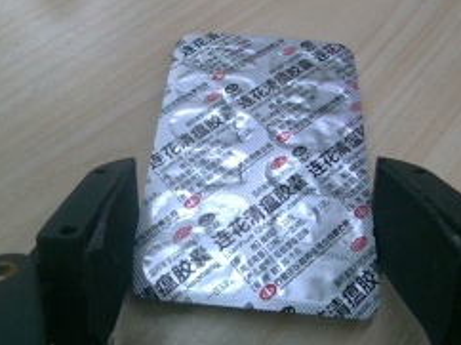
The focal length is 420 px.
Question: How wide must the gripper open to fit around the silver foil blister pack?
a. 5.0 cm
b. 2.5 cm
c. 3.6 cm
Answer: a.

Question: How far off is the silver foil blister pack from whoever took this picture?
a. 19.1 cm
b. 8.7 cm
Answer: b.

